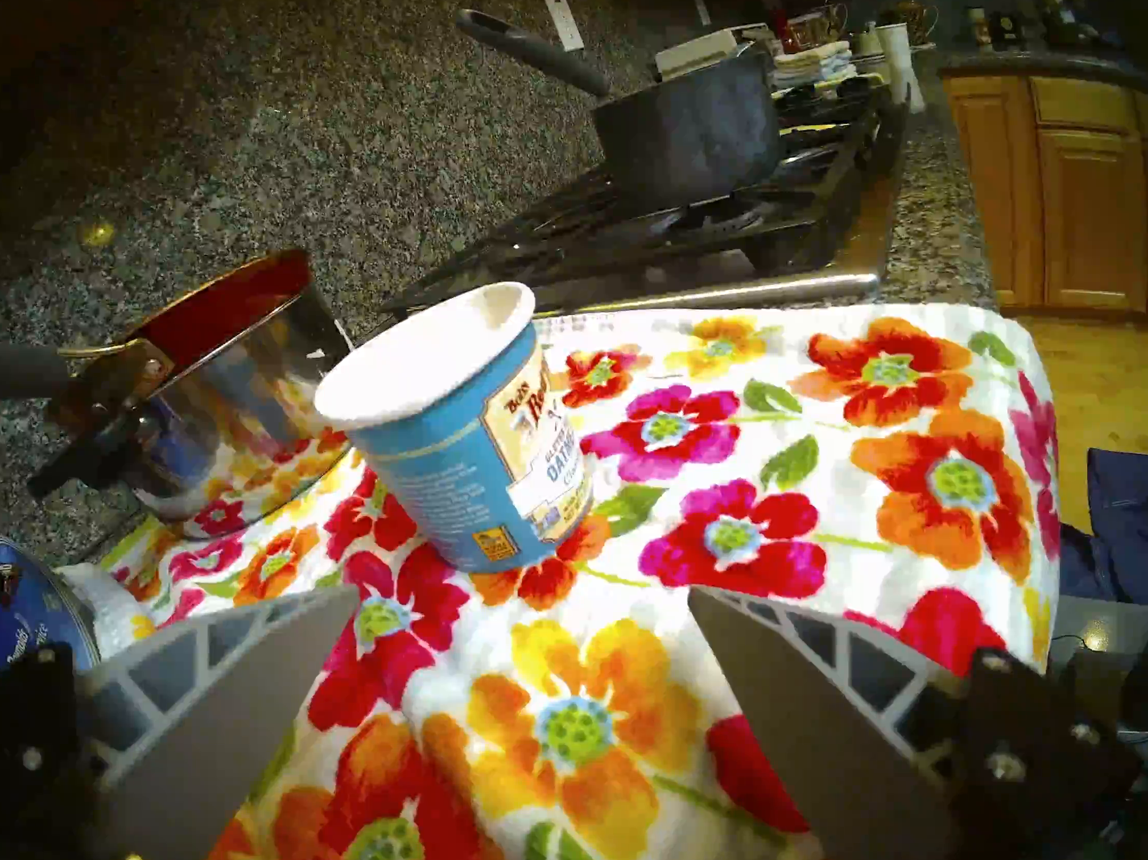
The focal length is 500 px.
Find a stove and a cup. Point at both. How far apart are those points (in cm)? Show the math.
Stove: pixel (794, 236), depth ~ 27.5 cm
Cup: pixel (446, 403), depth ~ 14.2 cm
Offset in the image plane ~ 21.4 cm
Depth offset = 27.5 - 14.2 = 13.3 cm
Distance = sqrt(offset in the image plane**2 + depth offset**2) = sqrt(21.4**2 + 13.3**2) = 25.2 cm
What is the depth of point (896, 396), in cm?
17.1
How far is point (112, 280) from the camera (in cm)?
43.2
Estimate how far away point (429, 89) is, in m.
0.671
